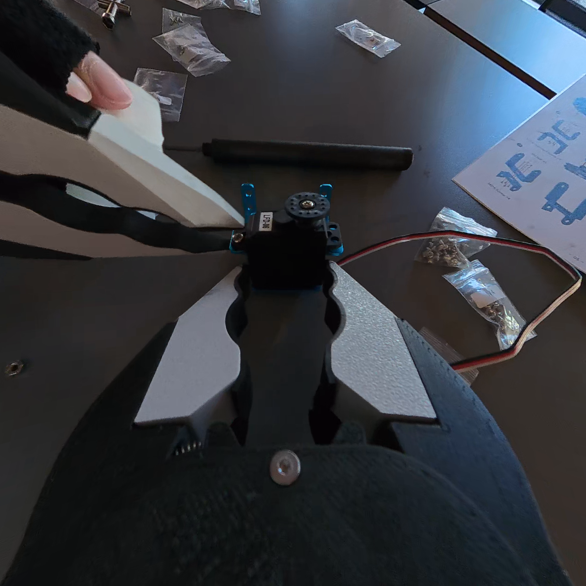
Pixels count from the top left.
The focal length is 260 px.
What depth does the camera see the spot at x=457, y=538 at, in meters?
Around 0.043 m.
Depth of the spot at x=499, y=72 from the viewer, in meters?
Around 0.285 m.
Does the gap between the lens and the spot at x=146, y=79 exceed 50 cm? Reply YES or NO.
NO.
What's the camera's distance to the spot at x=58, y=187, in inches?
Around 4.3 in.
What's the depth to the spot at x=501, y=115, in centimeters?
Around 25.7 cm.
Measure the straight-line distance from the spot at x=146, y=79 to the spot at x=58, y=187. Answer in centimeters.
Around 17.3 cm.
